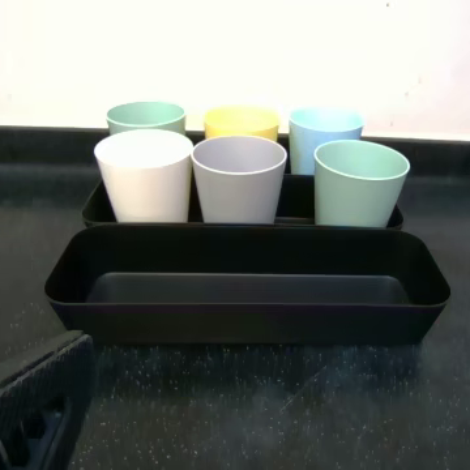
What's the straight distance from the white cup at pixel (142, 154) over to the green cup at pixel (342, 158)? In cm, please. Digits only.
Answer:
17.3
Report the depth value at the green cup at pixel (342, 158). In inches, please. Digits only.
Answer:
14.5
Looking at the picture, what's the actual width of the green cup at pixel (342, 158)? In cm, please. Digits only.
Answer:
6.7
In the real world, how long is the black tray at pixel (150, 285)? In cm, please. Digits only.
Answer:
26.3
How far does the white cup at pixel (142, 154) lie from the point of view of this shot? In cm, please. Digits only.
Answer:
36.5
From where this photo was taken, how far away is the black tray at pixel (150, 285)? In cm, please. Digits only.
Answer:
33.2
